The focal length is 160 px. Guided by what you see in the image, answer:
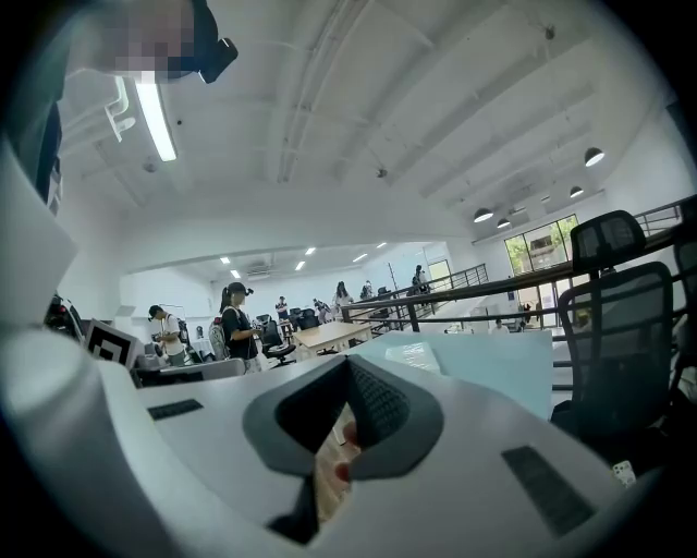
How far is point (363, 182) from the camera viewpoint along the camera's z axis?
3645 millimetres

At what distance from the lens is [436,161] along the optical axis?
3.26 metres

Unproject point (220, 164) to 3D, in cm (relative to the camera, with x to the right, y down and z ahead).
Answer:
(-204.7, -176.9, 191.3)

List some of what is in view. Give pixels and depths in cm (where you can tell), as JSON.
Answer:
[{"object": "table", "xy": [512, 375]}, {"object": "box", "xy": [418, 353], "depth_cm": 73.6}]

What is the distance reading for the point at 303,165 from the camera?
2682 millimetres

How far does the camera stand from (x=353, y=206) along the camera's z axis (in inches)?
134.16

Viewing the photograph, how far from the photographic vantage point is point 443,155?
3043mm

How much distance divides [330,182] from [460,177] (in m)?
3.72

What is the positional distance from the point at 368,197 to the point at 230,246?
3093 millimetres

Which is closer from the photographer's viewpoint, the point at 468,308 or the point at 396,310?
the point at 396,310

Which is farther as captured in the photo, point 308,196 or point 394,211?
point 394,211

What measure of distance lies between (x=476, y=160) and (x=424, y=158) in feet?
4.87

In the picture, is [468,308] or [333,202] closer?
[333,202]

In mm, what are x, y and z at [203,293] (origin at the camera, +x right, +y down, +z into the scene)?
(-5542, 735, 5000)

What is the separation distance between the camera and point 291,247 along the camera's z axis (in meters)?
2.67

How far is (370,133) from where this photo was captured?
2.22 meters

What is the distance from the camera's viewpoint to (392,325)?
3619 millimetres

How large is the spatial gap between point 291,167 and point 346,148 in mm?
1088
